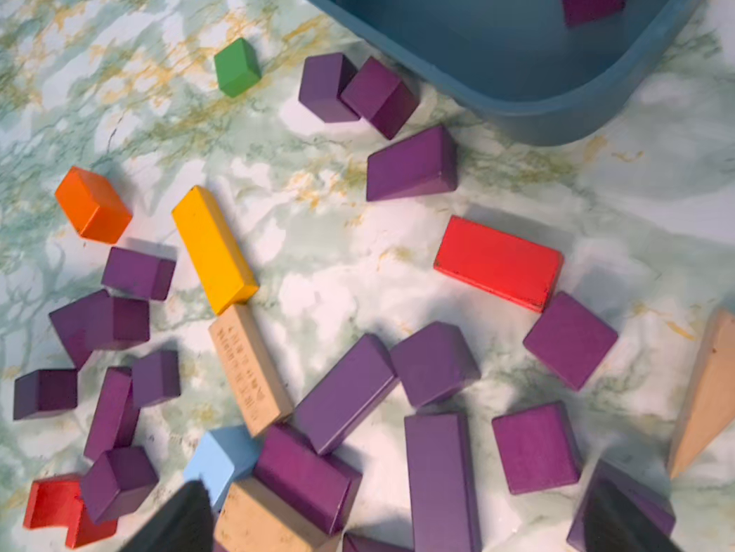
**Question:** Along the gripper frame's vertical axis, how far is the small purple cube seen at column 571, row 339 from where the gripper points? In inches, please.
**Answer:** down 1.5

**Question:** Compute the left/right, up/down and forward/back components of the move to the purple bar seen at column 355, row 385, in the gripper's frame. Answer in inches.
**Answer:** left 0.7 / down 3.6 / forward 5.1

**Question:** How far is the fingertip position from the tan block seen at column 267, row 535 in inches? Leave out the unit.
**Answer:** 7.0

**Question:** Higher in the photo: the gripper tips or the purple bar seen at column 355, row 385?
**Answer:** the purple bar seen at column 355, row 385

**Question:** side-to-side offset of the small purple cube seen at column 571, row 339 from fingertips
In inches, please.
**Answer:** right 3.1

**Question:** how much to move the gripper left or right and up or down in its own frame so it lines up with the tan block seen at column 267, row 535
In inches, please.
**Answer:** left 2.4 / down 5.7

